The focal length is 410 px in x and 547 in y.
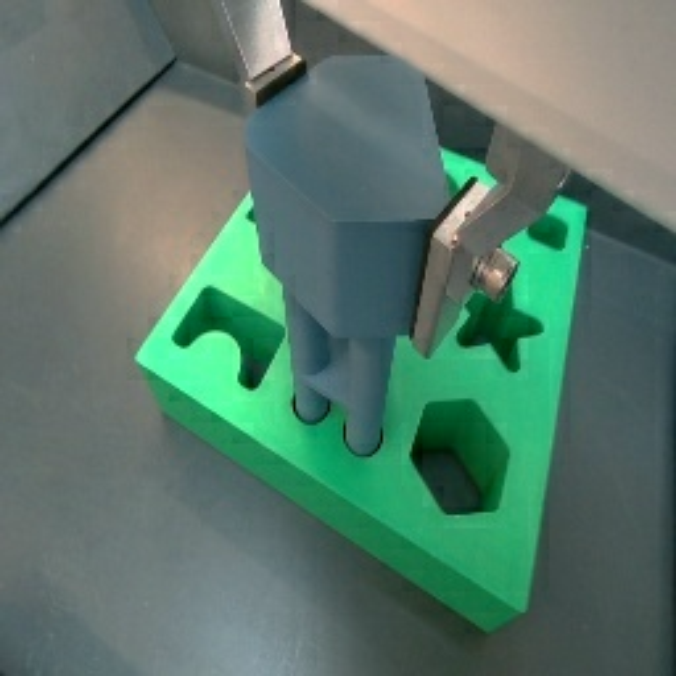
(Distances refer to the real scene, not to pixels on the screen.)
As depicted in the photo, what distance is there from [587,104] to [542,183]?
0.026 metres

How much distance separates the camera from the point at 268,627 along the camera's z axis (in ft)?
0.727

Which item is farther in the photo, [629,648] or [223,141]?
[223,141]

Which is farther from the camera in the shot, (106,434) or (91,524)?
(106,434)

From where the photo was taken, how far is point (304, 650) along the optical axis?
21.7cm

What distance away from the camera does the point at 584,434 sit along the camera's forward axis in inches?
10.87

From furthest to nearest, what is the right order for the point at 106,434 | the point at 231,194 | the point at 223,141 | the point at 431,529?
the point at 223,141 → the point at 231,194 → the point at 106,434 → the point at 431,529

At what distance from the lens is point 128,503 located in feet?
0.820

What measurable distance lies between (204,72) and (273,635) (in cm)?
43.5

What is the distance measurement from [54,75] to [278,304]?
0.316 m

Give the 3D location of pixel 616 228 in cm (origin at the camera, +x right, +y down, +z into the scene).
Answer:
(24.7, -7.1, 35.2)

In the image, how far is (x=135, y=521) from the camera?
24.5 cm

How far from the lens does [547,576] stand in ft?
0.773

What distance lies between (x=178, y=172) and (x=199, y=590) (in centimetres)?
28.1

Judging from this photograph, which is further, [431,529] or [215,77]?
[215,77]

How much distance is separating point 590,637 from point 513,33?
251 millimetres

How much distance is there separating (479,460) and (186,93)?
15.97 inches

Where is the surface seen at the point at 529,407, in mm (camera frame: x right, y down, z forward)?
(110, 29, 228)

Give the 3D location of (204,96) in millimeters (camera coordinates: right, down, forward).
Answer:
(-136, -196, 442)

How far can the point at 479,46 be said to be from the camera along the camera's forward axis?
0.069m

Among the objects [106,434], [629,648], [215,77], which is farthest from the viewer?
[215,77]

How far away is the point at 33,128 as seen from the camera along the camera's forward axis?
37.3 centimetres

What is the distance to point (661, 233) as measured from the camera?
13.29 inches
